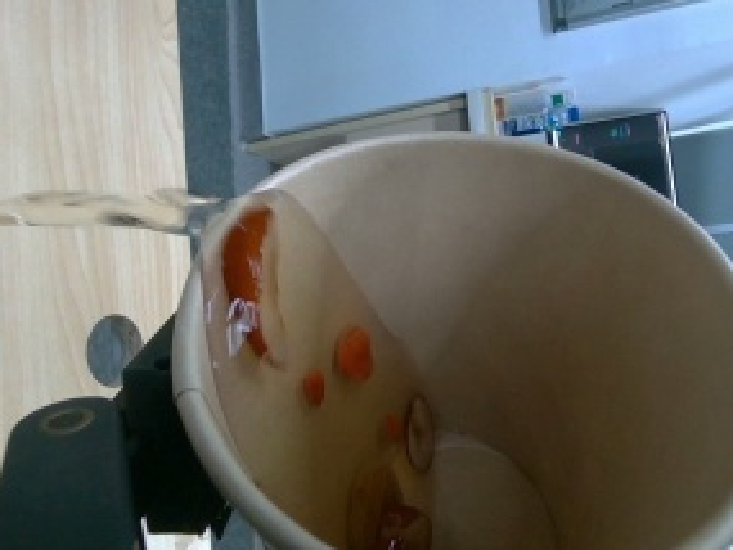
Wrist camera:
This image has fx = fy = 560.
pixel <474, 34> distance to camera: 1415 millimetres.
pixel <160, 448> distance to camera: 74 millimetres.
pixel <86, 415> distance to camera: 67 millimetres.
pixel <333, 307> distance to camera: 105 millimetres.
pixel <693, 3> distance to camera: 1221 millimetres.
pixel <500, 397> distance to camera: 134 millimetres.
